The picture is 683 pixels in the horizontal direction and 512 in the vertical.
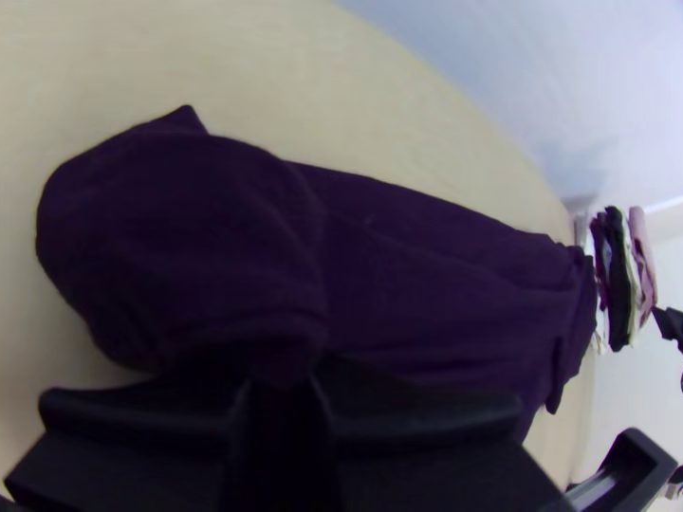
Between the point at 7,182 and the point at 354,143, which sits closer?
the point at 7,182

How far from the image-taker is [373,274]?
0.524 feet

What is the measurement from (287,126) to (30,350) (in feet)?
0.469

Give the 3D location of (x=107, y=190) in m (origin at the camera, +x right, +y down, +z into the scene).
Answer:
(-0.074, -0.022, 0.085)

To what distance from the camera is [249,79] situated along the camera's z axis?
0.140 meters

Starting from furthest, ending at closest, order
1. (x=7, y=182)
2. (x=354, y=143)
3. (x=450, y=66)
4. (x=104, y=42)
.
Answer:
(x=450, y=66), (x=354, y=143), (x=104, y=42), (x=7, y=182)

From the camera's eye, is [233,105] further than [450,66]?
No

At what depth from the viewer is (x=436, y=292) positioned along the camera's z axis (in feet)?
0.604

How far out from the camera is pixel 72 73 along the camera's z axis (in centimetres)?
8.4

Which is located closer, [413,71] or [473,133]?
[413,71]

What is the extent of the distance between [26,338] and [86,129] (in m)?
0.079

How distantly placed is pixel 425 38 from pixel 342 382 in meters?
0.401

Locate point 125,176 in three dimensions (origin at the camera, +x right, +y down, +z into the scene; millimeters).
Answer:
(-70, -27, 89)

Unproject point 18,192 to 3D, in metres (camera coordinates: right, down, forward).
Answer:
(-0.106, -0.023, 0.068)

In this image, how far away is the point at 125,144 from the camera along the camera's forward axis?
9.2 centimetres

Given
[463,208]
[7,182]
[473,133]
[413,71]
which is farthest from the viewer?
[473,133]

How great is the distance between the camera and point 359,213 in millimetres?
163

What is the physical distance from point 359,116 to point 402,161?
4.0 cm

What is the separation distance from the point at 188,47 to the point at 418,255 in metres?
0.162

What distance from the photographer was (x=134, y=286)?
80mm

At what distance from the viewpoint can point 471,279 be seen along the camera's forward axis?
207 millimetres

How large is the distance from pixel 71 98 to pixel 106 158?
3.7 centimetres

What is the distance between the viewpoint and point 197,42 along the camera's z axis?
0.126 metres
